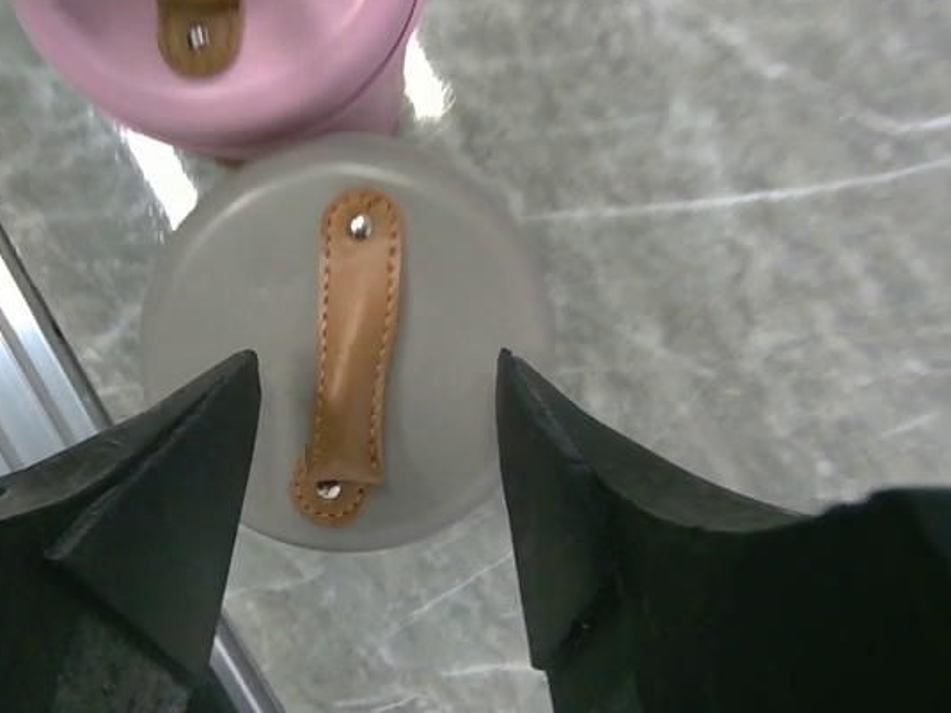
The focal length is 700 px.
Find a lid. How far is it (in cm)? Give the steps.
Location: (233, 286)
Edges: (230, 178), (480, 503)
Span in pixels = √((480 − 230)² + (503 − 178)²) = 410 px
Real span ≈ 10.2 cm
Distance = focal length × real span / span in pixels = 700 × 10.2 / 410 = 17.4 cm
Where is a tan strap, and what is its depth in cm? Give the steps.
Location: (339, 469)
Edges: (333, 526), (370, 189)
Span in pixels = √((370 − 333)² + (526 − 189)²) = 339 px
Real span ≈ 8.2 cm
Distance = focal length × real span / span in pixels = 700 × 8.2 / 339 = 16.9 cm
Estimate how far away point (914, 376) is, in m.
0.338
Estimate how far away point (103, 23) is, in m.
0.166
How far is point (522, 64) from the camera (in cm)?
32.8
